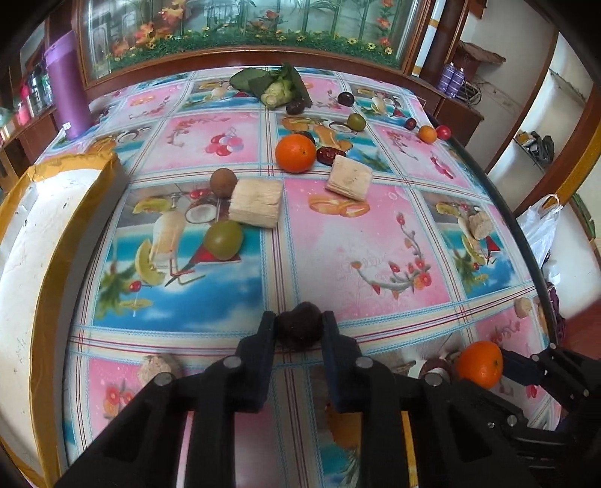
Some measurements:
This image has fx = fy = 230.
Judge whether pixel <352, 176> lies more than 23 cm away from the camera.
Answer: Nope
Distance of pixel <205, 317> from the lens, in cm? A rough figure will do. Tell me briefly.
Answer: In this image, the depth of pixel <205, 317> is roughly 13 cm.
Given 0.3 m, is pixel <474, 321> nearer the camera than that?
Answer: Yep
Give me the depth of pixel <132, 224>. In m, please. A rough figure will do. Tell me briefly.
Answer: The depth of pixel <132, 224> is 0.15 m.
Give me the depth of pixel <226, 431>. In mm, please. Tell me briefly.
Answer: Pixel <226, 431> appears at a camera distance of 47 mm.
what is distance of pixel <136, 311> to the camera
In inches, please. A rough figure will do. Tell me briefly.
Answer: In camera coordinates, pixel <136, 311> has a depth of 5 in.
